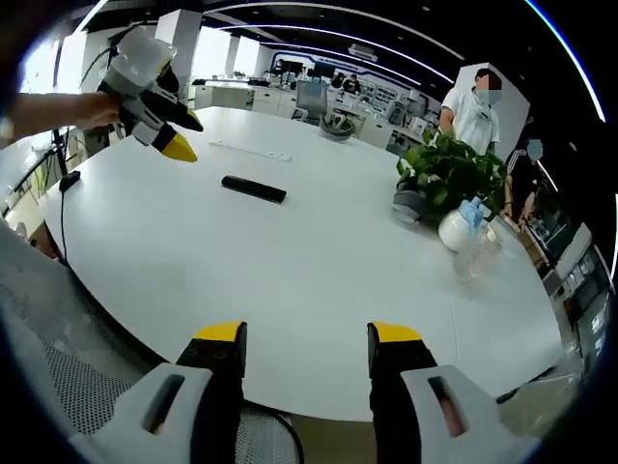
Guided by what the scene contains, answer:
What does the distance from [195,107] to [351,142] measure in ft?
9.41

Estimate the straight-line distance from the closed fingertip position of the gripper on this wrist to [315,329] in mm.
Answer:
134

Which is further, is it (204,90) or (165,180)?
(204,90)

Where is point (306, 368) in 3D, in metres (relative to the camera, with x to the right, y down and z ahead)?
(-0.001, 0.159, 0.200)

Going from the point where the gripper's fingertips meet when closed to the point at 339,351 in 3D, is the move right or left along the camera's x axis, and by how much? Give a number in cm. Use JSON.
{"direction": "right", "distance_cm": 2.9}

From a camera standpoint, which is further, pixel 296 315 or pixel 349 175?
pixel 349 175

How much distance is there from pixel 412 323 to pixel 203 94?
3.45 metres

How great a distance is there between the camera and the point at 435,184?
0.46 m

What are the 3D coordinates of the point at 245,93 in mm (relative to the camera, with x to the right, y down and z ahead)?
(-883, -1986, 2322)

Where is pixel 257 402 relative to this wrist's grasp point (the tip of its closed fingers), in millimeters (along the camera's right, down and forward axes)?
(-65, 127, 28)

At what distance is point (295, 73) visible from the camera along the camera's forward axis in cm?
368.6

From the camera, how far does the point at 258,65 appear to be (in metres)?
3.83

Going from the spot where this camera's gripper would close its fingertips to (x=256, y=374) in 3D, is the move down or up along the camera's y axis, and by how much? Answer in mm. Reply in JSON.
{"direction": "down", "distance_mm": 103}

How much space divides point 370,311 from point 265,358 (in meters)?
0.17

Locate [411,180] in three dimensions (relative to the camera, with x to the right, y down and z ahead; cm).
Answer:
(31.5, -15.7, 54.5)

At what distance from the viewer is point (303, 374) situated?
194mm

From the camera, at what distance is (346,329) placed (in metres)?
0.25

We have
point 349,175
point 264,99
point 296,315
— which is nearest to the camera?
point 296,315

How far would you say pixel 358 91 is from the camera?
388.8cm

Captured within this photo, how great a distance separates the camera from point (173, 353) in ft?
0.55

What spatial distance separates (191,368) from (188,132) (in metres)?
0.85

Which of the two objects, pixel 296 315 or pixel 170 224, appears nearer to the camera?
pixel 296 315

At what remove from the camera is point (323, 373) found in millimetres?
199

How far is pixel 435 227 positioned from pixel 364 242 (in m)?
0.30

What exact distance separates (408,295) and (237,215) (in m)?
0.34

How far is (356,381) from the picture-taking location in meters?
0.20

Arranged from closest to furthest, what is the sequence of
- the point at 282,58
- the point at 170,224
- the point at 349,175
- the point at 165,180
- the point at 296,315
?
the point at 296,315
the point at 170,224
the point at 165,180
the point at 349,175
the point at 282,58
